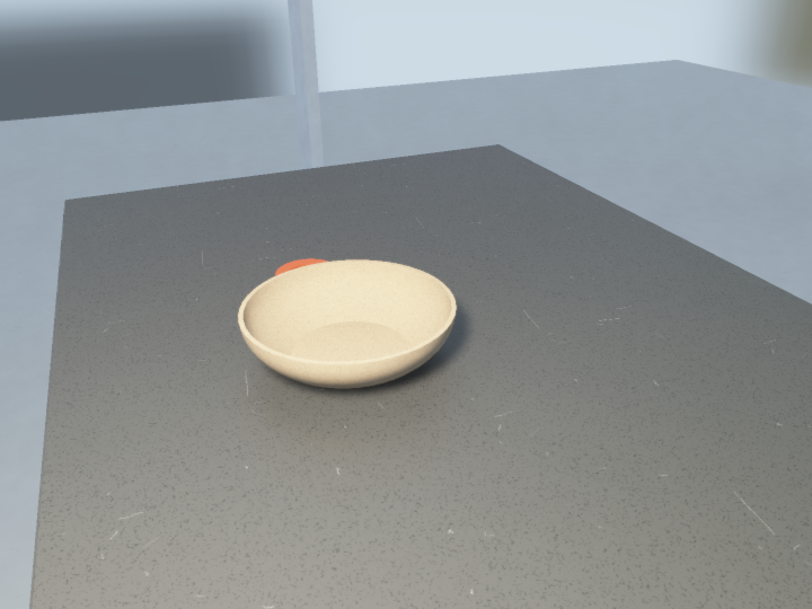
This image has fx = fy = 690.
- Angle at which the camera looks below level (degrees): 28
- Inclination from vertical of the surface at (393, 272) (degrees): 11
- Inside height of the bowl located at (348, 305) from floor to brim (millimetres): 40
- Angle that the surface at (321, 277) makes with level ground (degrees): 70
